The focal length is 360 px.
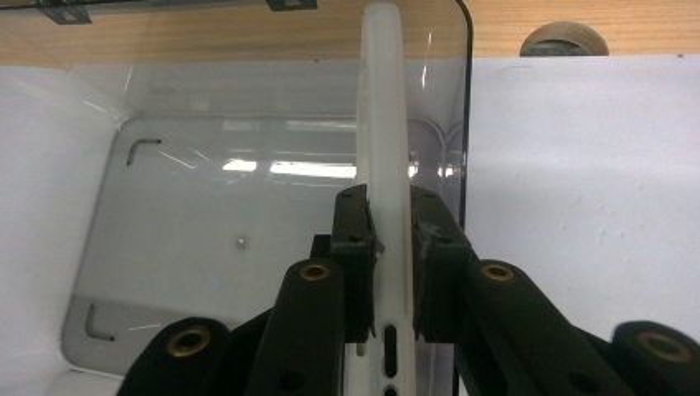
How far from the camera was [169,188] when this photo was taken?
0.228 metres

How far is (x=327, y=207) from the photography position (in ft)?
0.672

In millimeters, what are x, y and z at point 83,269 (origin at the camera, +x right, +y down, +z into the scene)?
(-170, 46, 228)

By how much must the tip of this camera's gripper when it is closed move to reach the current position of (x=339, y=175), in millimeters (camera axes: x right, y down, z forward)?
(-14, -22, 96)

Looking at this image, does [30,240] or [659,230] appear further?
[30,240]

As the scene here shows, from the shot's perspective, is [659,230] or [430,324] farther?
[659,230]

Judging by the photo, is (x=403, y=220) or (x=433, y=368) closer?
(x=403, y=220)

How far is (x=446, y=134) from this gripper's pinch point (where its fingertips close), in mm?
108

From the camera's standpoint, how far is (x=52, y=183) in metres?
0.249

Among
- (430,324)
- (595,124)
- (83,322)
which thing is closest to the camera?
(430,324)

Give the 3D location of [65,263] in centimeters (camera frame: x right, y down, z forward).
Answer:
(-18.5, 4.2, 23.2)

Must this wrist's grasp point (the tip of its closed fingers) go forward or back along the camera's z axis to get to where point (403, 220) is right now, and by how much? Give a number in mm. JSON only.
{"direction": "back", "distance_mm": 30}

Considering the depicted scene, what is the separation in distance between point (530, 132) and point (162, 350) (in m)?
0.196

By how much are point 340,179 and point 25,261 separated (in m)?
0.221

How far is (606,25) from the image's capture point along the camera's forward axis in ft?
0.714

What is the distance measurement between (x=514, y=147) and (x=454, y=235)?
0.451ft

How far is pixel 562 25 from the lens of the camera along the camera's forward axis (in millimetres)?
223

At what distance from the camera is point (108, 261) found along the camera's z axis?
0.739ft

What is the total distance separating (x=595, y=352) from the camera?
2.03 inches

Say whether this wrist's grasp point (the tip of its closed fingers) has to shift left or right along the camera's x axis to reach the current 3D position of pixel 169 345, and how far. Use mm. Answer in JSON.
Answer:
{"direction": "left", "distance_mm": 37}

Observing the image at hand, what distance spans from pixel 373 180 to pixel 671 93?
0.651 feet

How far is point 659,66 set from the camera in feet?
0.616

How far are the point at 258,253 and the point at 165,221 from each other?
2.63 inches

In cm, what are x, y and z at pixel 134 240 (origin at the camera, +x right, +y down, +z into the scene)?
(-13.5, 2.6, 22.5)

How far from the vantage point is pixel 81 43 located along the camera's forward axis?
17.0 centimetres

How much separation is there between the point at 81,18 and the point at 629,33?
0.956ft

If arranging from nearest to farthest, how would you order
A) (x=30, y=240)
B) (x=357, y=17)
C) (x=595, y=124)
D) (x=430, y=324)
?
(x=430, y=324), (x=357, y=17), (x=595, y=124), (x=30, y=240)
